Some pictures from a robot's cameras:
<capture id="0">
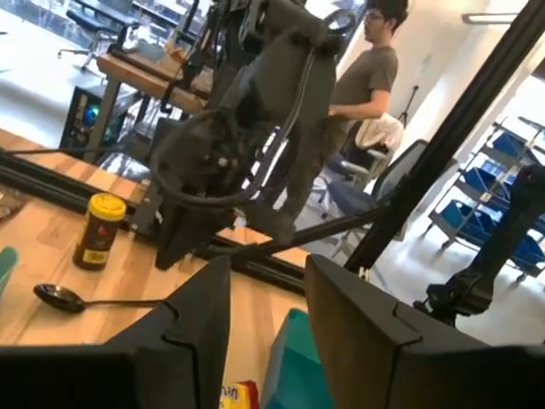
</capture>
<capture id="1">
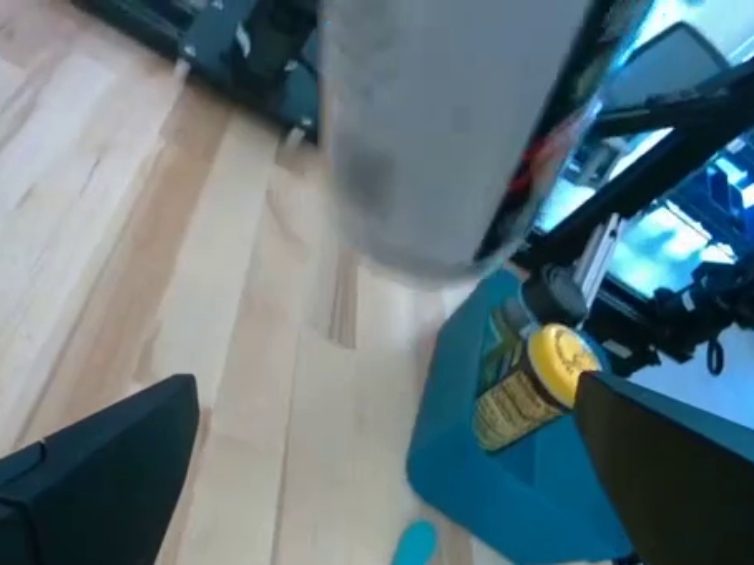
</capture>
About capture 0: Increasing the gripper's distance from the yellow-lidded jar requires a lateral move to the right.
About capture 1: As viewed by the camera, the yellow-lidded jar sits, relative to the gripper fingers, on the right.
